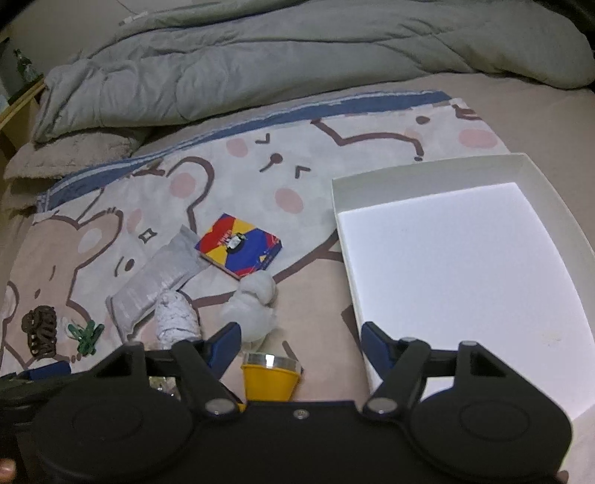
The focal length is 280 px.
Any crumpled grey duvet in view?

Yep.

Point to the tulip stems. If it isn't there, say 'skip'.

skip

